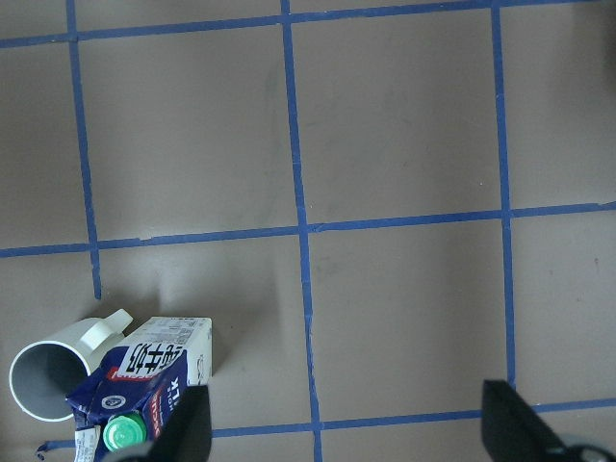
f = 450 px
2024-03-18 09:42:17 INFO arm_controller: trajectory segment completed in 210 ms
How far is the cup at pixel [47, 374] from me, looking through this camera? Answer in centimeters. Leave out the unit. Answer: 48.9
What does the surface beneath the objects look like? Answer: It is a flat, plain greyish-tan surface marked with a grid of blue lines.
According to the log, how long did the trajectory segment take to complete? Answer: The trajectory segment took 210 ms to complete.
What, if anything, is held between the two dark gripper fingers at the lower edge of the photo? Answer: Nothing
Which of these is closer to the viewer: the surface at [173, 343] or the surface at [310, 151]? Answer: surface at [173, 343]
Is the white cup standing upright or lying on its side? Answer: The white cup is lying on its side.
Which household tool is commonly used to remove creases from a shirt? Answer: A clothes iron
